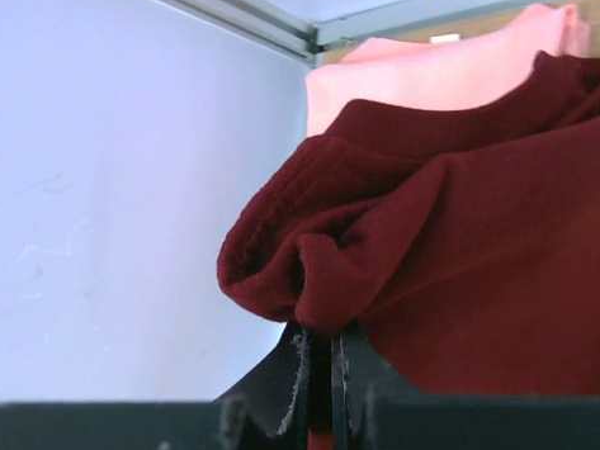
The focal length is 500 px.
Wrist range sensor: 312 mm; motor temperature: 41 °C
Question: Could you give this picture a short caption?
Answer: Gripper holding dark red cloth

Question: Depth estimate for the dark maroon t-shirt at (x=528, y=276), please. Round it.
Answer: ~18 cm

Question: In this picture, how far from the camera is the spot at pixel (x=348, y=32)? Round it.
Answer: ~48 cm

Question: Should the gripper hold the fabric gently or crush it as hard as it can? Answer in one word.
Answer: Gently

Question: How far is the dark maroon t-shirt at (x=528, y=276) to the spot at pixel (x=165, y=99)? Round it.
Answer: ~36 cm

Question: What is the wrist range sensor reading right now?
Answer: The wrist range sensor reads 312 mm.

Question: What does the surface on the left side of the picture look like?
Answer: It is a smooth, pale white surface with a few faint marks on it.

